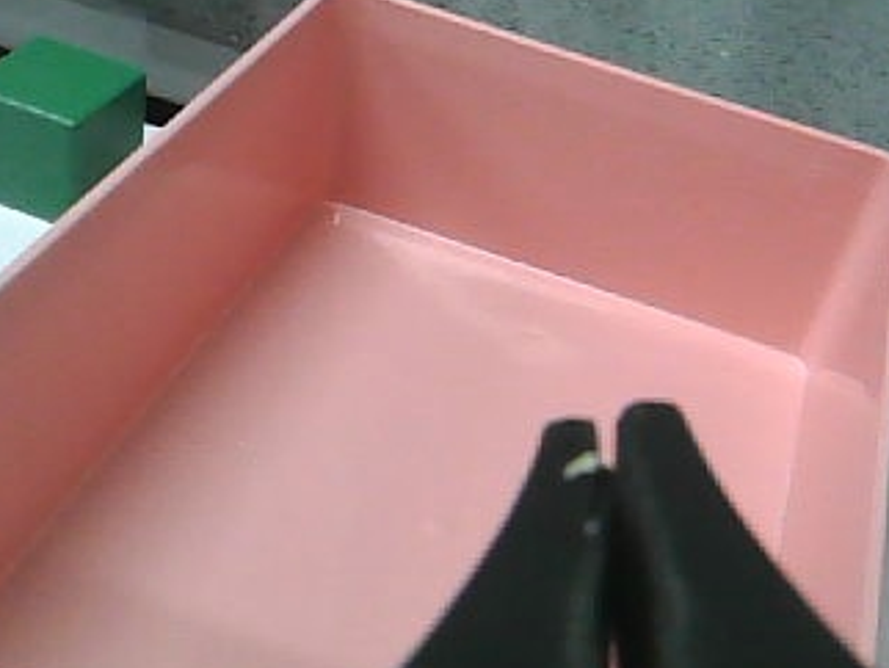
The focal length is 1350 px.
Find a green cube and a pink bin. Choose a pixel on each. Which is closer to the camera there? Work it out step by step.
Green cube: at (48, 114), depth ≈ 50.3 cm
Pink bin: at (142, 523), depth ≈ 41.3 cm
Comparison: 41.3 < 50.3
Closer to the camera: pink bin
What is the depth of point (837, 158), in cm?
50.8
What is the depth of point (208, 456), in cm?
44.0
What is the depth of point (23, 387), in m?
0.375
